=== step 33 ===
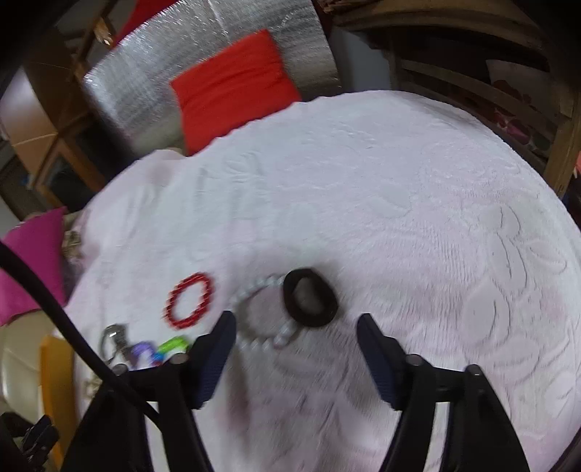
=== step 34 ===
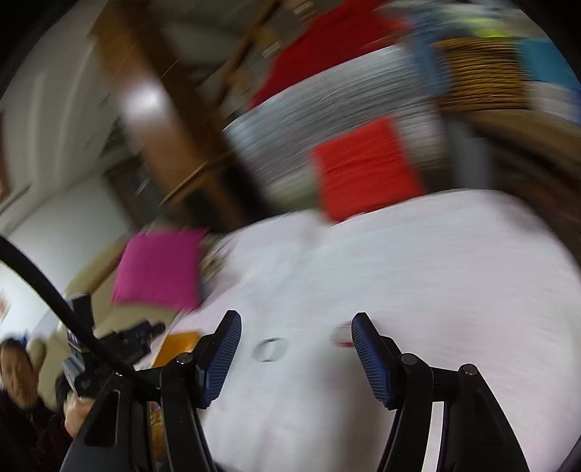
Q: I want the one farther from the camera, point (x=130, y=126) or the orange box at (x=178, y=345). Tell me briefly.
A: Looks like point (x=130, y=126).
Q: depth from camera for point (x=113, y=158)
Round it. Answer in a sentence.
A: That's 131 inches.
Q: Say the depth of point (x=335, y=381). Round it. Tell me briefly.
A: Depth: 12 inches.
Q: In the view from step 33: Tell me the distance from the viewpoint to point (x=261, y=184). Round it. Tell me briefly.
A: Maybe 11 inches.
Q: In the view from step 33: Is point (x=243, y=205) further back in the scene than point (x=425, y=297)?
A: Yes.
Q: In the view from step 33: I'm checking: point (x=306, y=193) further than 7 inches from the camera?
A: Yes.
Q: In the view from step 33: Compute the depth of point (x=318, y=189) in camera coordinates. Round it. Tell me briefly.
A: 9 inches, roughly.
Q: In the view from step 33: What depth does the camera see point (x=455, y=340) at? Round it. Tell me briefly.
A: 5 inches.
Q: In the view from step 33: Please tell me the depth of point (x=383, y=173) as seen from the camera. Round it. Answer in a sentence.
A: It's about 9 inches away.
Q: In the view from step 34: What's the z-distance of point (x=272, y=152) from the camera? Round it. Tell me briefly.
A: Estimated at 42 inches.
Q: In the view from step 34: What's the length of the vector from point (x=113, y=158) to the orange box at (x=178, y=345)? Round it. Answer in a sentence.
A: My estimate is 200 inches.
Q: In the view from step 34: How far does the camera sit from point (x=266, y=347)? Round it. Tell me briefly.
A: Estimated at 18 inches.
